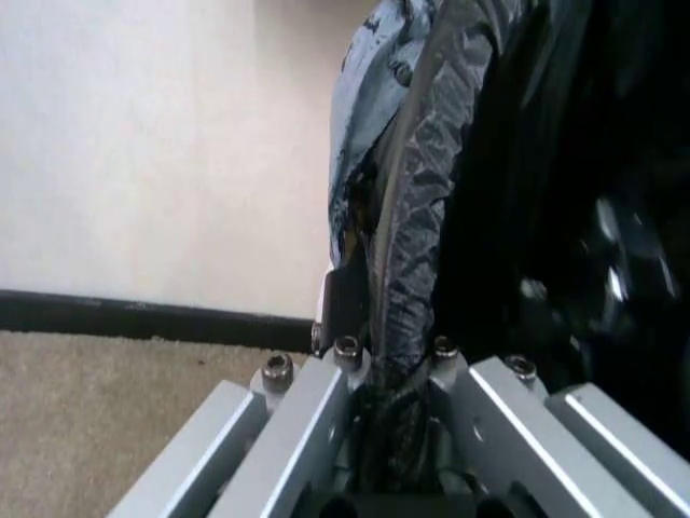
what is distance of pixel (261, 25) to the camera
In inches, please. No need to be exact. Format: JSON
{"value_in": 14}
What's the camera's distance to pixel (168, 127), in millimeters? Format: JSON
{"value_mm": 406}
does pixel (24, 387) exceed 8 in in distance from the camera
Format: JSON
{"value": true}
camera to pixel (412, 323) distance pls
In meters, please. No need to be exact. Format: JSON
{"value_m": 0.09}
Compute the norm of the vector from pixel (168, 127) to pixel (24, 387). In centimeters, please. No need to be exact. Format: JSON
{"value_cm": 32}
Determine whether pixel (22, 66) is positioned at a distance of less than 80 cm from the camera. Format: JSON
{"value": true}
